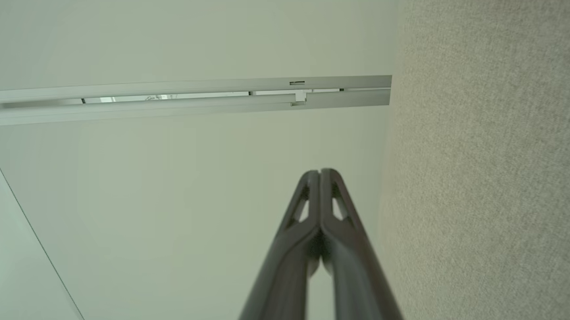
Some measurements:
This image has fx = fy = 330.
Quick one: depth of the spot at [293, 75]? 27.8 inches
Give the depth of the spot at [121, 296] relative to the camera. 40.0 inches
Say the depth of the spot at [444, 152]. 10.1 inches
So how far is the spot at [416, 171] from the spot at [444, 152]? 2.4 inches
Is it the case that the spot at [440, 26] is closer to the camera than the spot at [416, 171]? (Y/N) Y
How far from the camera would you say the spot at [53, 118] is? 29.4 inches
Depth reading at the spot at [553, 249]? 6.0 inches
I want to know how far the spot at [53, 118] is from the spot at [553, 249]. 34.9 inches
